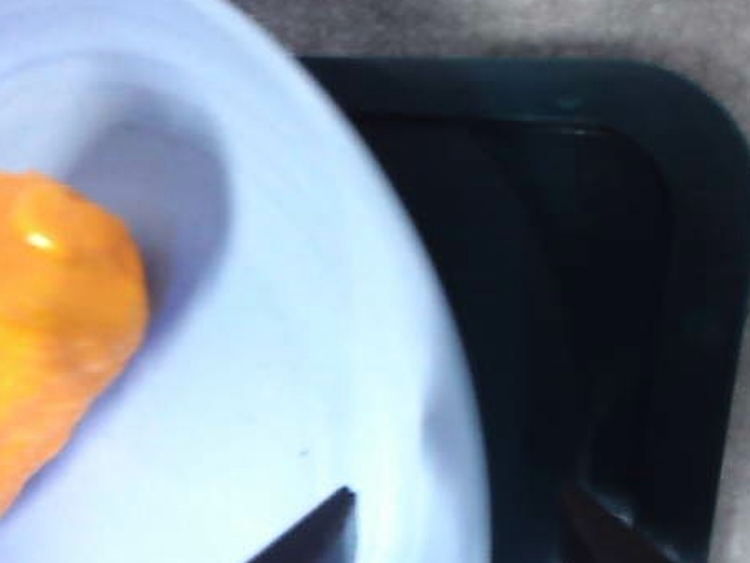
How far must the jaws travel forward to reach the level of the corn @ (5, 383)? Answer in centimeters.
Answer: about 1.8 cm
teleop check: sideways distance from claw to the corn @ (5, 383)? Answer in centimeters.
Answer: left 8.1 cm
